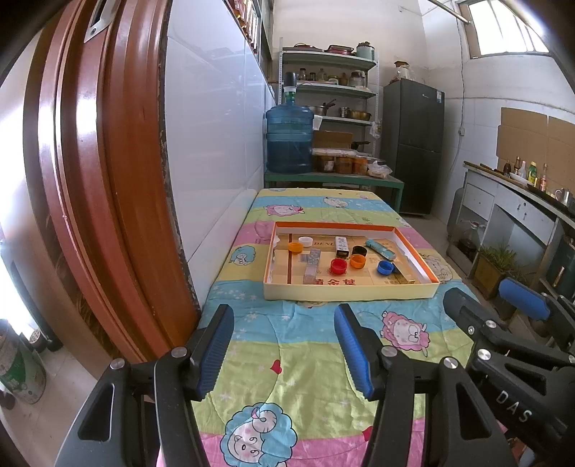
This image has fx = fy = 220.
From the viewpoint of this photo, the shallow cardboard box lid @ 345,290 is 31.6 centimeters away.
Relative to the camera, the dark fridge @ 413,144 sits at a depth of 174.3 centimeters.
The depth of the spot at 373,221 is 60.8 centimeters.
